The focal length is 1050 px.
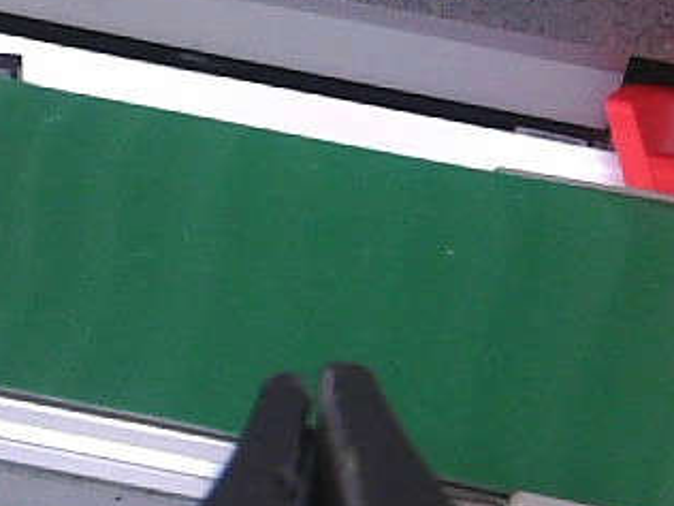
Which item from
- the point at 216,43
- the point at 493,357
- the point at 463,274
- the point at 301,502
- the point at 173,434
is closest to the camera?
the point at 301,502

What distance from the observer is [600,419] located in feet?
0.908

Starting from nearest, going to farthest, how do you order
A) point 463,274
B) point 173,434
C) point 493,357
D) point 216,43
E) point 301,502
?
point 301,502, point 173,434, point 493,357, point 463,274, point 216,43

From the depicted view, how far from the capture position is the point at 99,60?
1.797 ft

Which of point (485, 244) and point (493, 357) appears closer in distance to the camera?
point (493, 357)

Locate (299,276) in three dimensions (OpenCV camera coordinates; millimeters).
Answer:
(-11, 7, 306)

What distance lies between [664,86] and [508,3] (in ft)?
0.304

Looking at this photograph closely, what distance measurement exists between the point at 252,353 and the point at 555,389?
8.0 cm

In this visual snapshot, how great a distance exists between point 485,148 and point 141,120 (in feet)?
0.732

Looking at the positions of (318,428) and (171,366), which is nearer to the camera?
(318,428)

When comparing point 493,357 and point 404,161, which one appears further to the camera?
point 404,161

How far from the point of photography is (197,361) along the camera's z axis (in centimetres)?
27.0

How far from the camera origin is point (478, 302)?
1.012ft

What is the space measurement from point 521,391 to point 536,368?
0.037 ft

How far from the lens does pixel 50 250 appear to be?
296 mm

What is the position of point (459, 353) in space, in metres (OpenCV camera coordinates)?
(0.033, 0.027, 0.288)

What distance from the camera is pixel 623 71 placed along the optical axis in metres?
0.525

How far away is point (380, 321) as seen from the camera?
0.966 feet

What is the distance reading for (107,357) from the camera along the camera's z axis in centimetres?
26.6

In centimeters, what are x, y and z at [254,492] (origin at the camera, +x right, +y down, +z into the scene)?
(-0.7, 2.0, 8.8)

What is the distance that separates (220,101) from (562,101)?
0.581 ft

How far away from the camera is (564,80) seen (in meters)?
0.536

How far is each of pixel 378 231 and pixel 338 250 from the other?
0.018 m
